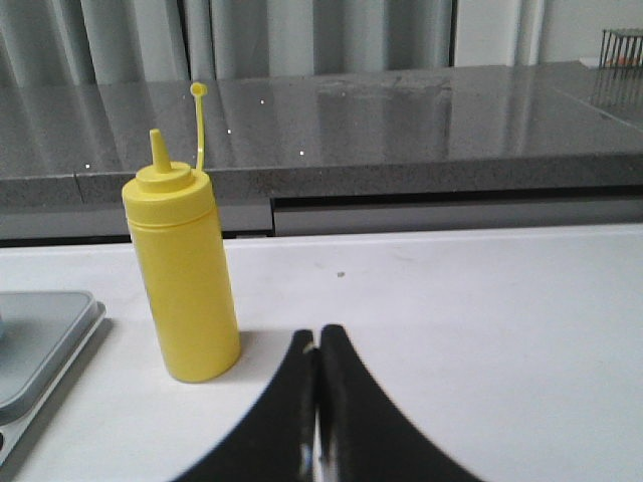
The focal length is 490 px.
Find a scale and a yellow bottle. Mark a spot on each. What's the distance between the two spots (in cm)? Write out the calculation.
Scale: pixel (47, 326), depth ≈ 41.0 cm
Yellow bottle: pixel (168, 200), depth ≈ 31.5 cm
Difference in the image plane ≈ 16.3 cm
Depth difference = 41.0 − 31.5 = 9.5 cm
Distance = √(difference in the image plane² + depth difference²) = √(16.3² + 9.5²) = 18.9 cm
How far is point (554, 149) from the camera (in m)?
0.553
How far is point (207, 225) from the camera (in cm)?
33.9
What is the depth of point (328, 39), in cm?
105.1
